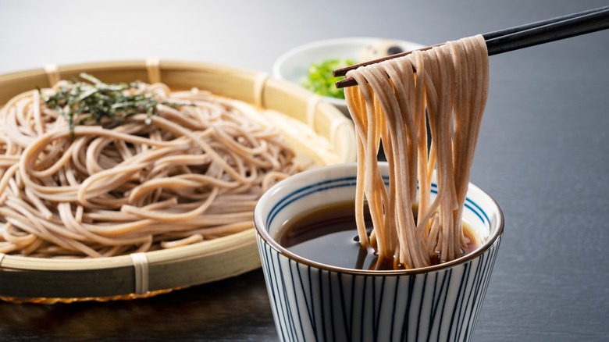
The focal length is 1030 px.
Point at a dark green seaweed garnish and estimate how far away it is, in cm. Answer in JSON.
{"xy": [101, 101], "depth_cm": 50.4}
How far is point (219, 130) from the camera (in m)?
0.51
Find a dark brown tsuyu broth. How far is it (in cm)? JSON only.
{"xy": [337, 237], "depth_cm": 35.6}
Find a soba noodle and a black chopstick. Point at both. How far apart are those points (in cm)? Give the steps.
Soba noodle: at (407, 147), depth ≈ 32.1 cm
Black chopstick: at (520, 37), depth ≈ 31.4 cm
Offset across the image ≈ 4.7 cm
Depth offset = 32.1 − 31.4 = 0.7 cm
Distance = √(offset across the image² + depth offset²) = √(4.7² + 0.7²) = 4.8 cm
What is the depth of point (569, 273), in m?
0.45
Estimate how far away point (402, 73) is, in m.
0.31
